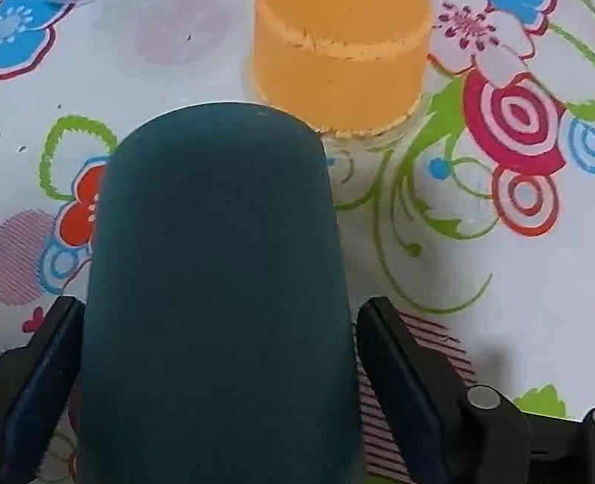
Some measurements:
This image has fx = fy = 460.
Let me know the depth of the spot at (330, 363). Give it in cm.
9.0 cm
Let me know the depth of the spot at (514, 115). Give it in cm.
17.4 cm
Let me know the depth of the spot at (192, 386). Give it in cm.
7.9 cm
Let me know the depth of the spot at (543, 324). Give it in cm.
14.3 cm
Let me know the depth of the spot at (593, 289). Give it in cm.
14.7 cm
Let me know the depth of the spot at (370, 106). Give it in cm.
14.5 cm
